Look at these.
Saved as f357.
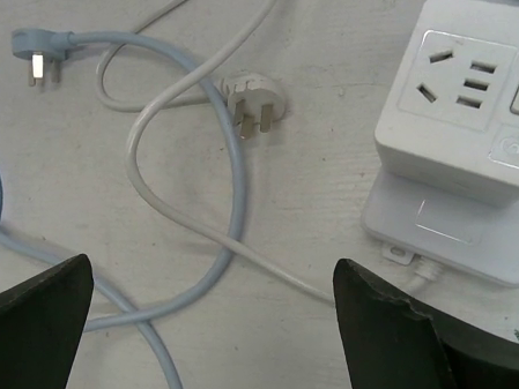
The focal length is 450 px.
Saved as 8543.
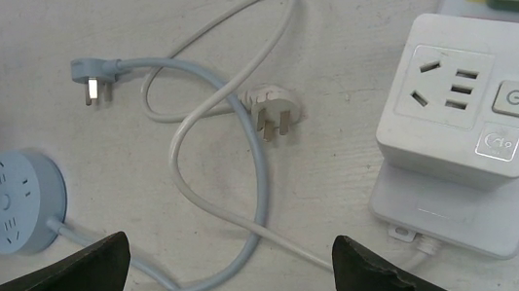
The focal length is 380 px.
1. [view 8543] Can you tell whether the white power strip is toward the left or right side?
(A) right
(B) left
A
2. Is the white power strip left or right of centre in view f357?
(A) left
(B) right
B
